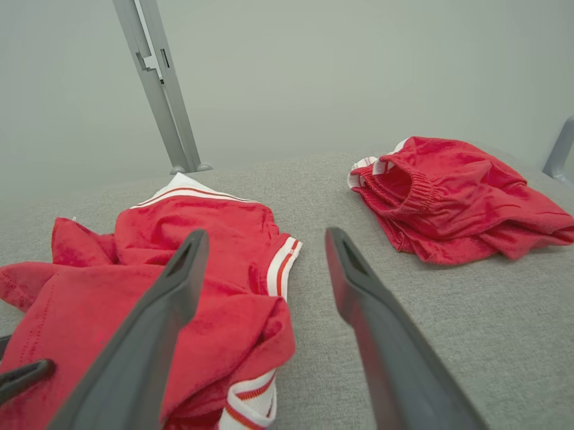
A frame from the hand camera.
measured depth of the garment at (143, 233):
26.1 cm.
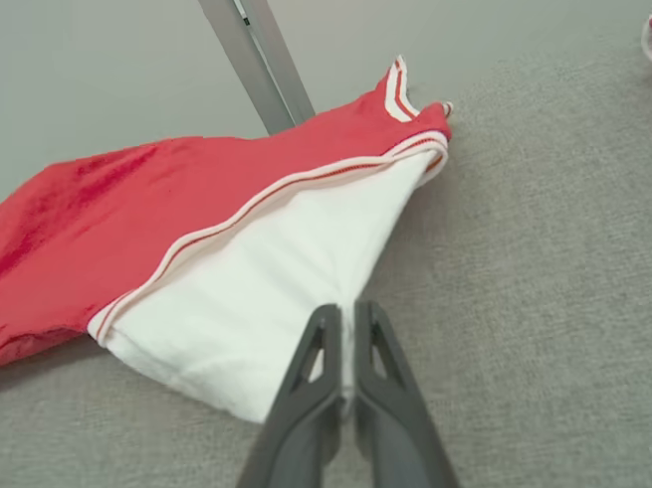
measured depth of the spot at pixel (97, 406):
20.5 cm.
